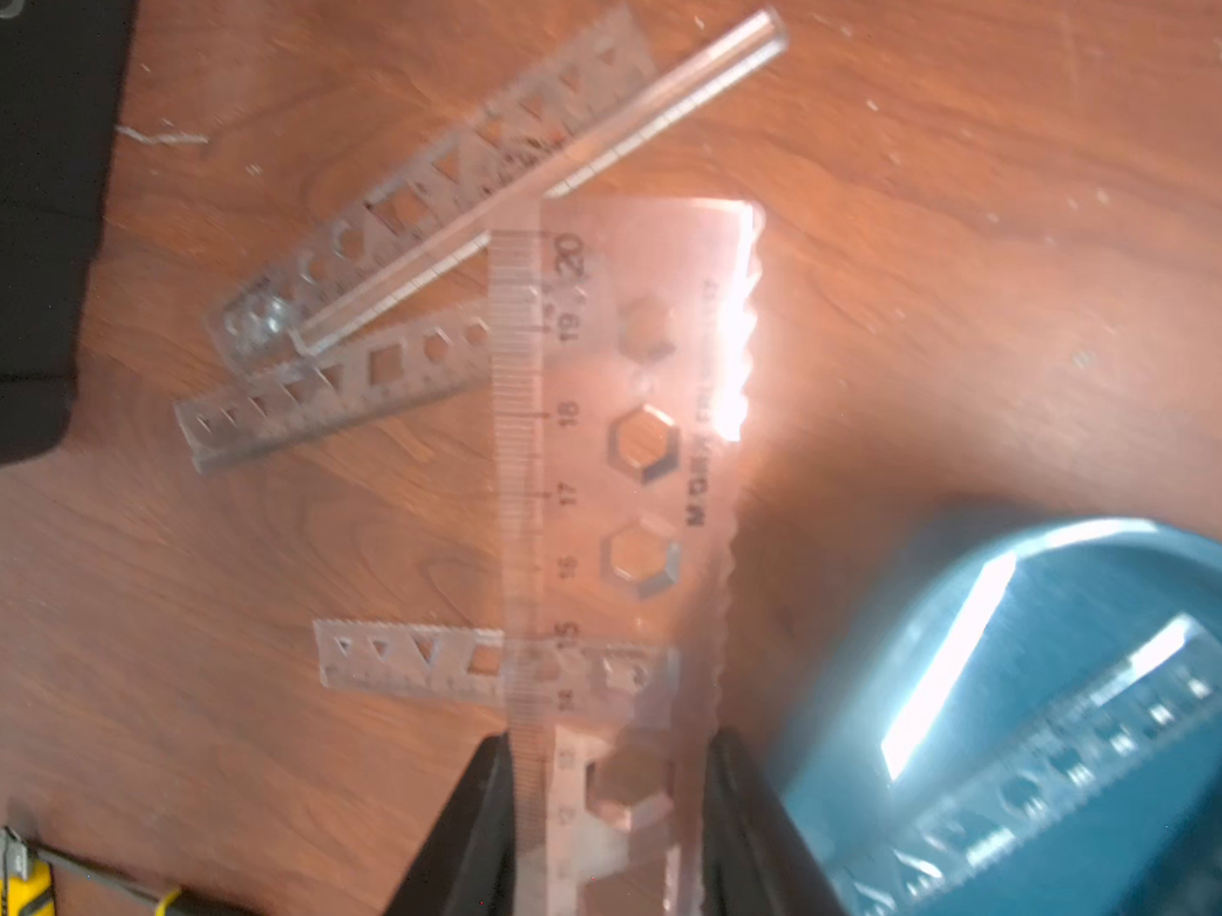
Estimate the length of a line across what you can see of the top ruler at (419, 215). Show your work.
Real size ≈ 22.4 cm
Edges: (218, 349), (652, 61)
Size in pixels = √((652 − 218)² + (349 − 61)²) = 521 px
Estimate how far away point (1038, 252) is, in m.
0.190
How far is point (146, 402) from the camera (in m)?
0.286
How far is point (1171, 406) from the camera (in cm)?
18.7
